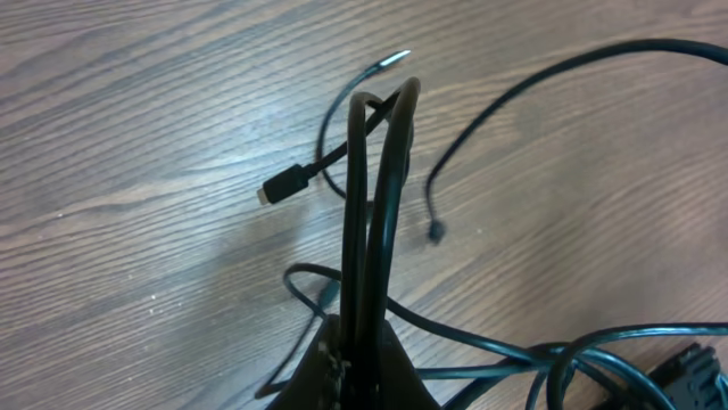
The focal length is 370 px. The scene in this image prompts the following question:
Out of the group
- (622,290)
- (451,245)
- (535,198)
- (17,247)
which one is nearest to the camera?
(17,247)

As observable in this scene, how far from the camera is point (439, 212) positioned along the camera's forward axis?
1.128ft

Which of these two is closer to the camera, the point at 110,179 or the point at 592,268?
the point at 110,179

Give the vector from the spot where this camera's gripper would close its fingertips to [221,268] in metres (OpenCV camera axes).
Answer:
(-0.113, 0.016, 0.197)

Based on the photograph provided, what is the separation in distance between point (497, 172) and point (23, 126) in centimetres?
38.6

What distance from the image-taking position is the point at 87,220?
0.27 metres

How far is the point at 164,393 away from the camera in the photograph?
0.915 ft

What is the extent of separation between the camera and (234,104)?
29.8 cm

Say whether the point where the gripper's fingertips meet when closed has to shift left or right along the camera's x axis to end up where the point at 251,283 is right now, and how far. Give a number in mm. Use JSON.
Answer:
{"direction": "left", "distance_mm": 90}

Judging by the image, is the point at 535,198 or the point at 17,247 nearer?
the point at 17,247

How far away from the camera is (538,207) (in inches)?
14.67

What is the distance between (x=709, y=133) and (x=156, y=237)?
1.983 ft

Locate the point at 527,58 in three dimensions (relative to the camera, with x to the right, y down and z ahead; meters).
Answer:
(0.165, -0.149, 0.374)

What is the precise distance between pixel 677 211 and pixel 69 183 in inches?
23.51

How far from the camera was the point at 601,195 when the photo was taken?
0.39 metres

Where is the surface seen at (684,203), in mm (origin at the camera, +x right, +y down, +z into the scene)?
(371, -3, 426)

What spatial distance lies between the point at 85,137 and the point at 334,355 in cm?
29.3

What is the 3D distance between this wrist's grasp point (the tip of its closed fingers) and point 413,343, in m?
0.26

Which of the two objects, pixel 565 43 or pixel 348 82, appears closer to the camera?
pixel 348 82

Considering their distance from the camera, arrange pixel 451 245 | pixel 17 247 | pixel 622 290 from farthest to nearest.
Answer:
pixel 622 290
pixel 451 245
pixel 17 247

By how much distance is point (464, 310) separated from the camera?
0.35 meters

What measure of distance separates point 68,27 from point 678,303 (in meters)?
0.64

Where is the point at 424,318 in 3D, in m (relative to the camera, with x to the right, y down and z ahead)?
(0.054, 0.103, 0.337)

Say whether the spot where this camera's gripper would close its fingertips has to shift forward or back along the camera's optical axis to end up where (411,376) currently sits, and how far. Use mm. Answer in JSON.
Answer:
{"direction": "back", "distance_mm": 31}

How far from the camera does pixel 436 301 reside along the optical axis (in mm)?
340

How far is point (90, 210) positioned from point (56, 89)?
91 millimetres

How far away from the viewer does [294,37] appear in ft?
1.02
